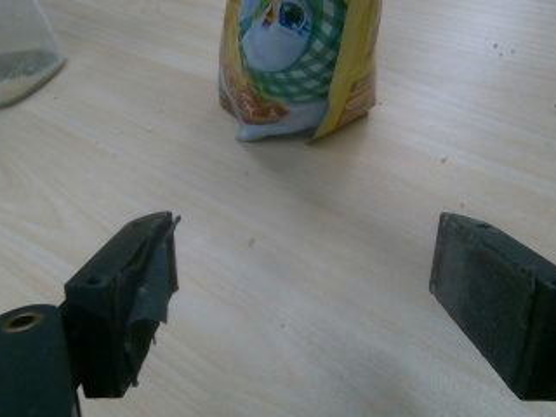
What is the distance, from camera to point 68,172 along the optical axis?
0.650ft

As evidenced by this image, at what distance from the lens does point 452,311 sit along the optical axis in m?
0.093

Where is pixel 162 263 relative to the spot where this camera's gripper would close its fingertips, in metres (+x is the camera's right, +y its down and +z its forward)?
(-0.032, 0.004, -0.028)

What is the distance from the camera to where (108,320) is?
0.204 ft

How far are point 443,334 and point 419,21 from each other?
22.1 centimetres

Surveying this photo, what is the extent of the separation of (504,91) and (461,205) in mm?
91

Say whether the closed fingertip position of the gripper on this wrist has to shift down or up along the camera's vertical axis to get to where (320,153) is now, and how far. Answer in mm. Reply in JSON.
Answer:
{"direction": "up", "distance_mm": 37}

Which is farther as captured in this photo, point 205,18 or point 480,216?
point 205,18

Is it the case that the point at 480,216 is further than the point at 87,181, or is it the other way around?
the point at 87,181

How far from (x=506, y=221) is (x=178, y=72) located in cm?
20.9

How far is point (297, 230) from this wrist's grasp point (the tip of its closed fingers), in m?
0.055

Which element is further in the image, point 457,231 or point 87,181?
point 87,181

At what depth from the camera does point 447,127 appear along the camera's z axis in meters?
0.200

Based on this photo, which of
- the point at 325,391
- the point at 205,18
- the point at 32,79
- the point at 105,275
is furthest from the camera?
the point at 205,18

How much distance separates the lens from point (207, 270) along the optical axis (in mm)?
158

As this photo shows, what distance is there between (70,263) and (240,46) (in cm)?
12.2

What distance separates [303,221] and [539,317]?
109 mm

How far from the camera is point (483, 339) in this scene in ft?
0.269

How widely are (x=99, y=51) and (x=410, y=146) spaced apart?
23.1 cm

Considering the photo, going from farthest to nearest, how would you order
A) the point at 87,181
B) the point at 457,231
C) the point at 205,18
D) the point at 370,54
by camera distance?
the point at 205,18 → the point at 87,181 → the point at 370,54 → the point at 457,231

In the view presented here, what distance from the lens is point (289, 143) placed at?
20.1 cm

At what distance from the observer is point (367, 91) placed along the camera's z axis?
0.584ft

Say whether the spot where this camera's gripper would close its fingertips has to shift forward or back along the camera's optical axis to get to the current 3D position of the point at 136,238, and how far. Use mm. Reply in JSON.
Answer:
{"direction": "back", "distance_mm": 33}

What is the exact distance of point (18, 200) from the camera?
18.9 cm

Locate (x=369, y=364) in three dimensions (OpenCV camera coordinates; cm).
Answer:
(3.2, 5.4, 13.2)

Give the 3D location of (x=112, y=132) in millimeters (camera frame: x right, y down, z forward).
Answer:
(-96, -44, 215)

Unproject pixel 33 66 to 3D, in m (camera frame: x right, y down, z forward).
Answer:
(-0.164, -0.095, 0.247)
